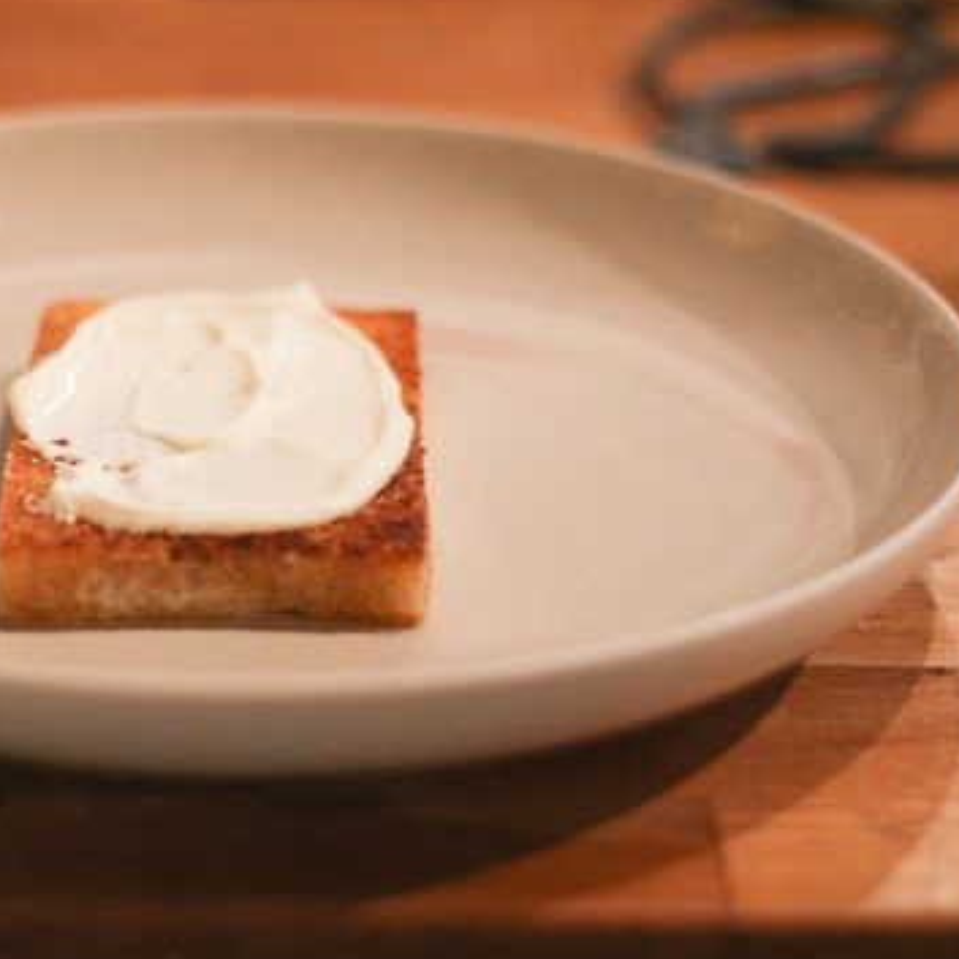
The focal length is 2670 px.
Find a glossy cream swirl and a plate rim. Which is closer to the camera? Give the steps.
Glossy cream swirl: pixel (215, 414), depth ≈ 43.8 cm
Plate rim: pixel (248, 688), depth ≈ 34.9 cm
Depths: 34.9 < 43.8
Answer: plate rim
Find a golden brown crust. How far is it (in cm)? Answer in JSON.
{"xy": [215, 566], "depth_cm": 40.2}
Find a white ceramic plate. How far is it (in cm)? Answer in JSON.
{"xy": [555, 425], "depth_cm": 46.1}
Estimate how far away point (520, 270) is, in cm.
52.0
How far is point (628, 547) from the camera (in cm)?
42.5
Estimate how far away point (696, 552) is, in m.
0.423
